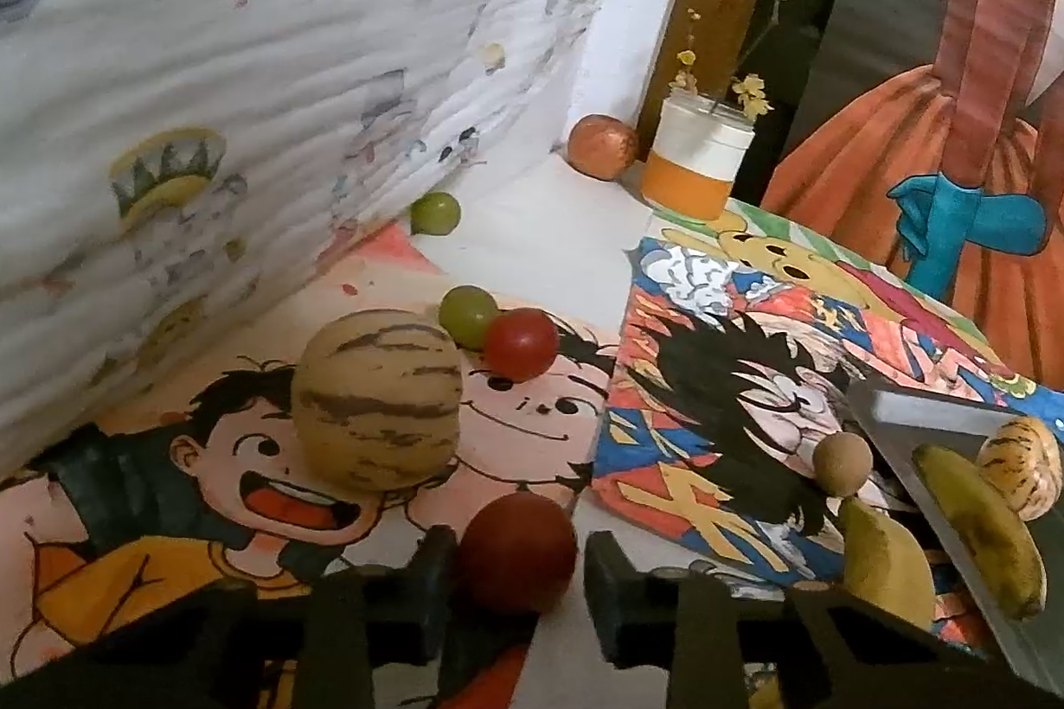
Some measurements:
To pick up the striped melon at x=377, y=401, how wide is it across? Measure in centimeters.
4.6 cm
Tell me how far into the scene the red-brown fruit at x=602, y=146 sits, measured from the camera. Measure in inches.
21.2 in
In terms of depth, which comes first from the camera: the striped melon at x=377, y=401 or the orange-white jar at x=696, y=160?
the striped melon
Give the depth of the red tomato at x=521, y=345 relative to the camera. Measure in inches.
9.6 in
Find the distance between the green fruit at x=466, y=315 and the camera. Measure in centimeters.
25.6 cm
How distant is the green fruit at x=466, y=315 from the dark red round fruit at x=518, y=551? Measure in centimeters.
12.9 cm
